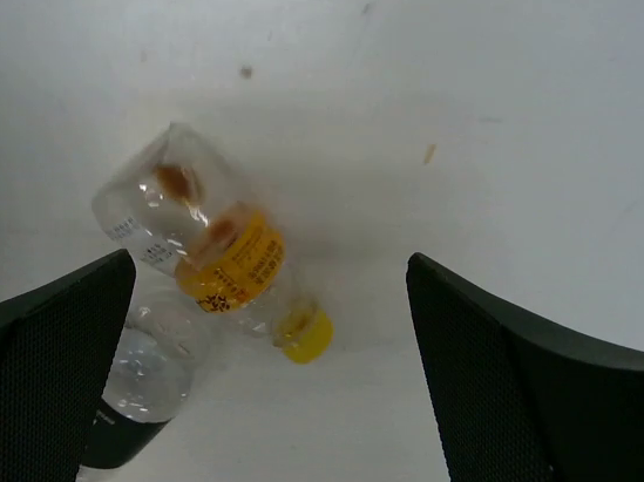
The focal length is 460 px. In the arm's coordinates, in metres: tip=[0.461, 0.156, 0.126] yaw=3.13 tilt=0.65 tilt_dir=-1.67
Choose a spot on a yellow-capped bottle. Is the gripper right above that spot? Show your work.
Yellow-capped bottle: pixel (221, 257)
Spot straight below the gripper: (265, 189)
Gap right in the picture ≈ -0.021 m
Gap up in the picture ≈ -0.021 m
Picture right, in the arm's axes = (cos(yaw), sin(yaw)) = (cos(3.13), sin(3.13)) = (-1.000, 0.012)
Picture up, in the arm's axes = (-sin(yaw), cos(yaw)) = (-0.012, -1.000)
Move = gap right * picture right + gap up * picture up = -0.021 * (-1.000, 0.012) + (-0.021) * (-0.012, -1.000) = (0.021, 0.021) m
New position = tip + move = (0.461, 0.156) + (0.021, 0.021) = (0.482, 0.177) m
Length of the move = sqrt(0.021^2 + 0.021^2) = 0.030 m
Lined up (within 0.02 m)? 0.030 >= 0.02, so no
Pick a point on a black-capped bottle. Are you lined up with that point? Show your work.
Black-capped bottle: pixel (142, 371)
Spot straight below the gripper: (265, 189)
Gap right in the picture ≈ -0.064 m
Gap up in the picture ≈ -0.088 m
Picture right, in the arm's axes = (cos(yaw), sin(yaw)) = (cos(3.13), sin(3.13)) = (-1.000, 0.012)
Picture up, in the arm's axes = (-sin(yaw), cos(yaw)) = (-0.012, -1.000)
Move = gap right * picture right + gap up * picture up = -0.064 * (-1.000, 0.012) + (-0.088) * (-0.012, -1.000) = (0.065, 0.087) m
New position = tip + move = (0.461, 0.156) + (0.065, 0.087) = (0.526, 0.243) m
Length of the move = sqrt(0.065^2 + 0.087^2) = 0.109 m
Lined up (within 0.02 m)? 0.109 >= 0.02, so no
